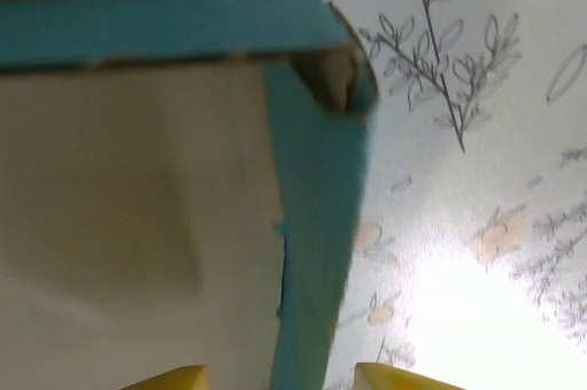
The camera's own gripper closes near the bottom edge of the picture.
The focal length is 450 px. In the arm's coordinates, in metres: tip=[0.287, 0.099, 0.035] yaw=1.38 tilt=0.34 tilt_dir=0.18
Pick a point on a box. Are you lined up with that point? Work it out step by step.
Box: pixel (115, 151)
Where the gripper would land: (267, 282)
Error right in the image ≈ -0.026 m
Error up in the image ≈ 0.044 m
Image right, in the arm's axes = (cos(yaw), sin(yaw)) = (cos(1.38), sin(1.38)) = (0.190, 0.982)
Image up, in the arm's axes = (-sin(yaw), cos(yaw)) = (-0.982, 0.190)
Move = error right × image right + error up × image up = -0.026 × (0.190, 0.982) + 0.044 × (-0.982, 0.190) = (-0.048, -0.017) m
Target = tip + move = (0.287, 0.099) + (-0.048, -0.017) = (0.239, 0.082) m
Length of the move = √((-0.048)² + (-0.017)²) = 0.051 m
Lined up (within 0.02 m)? 0.051 ≥ 0.02, so no
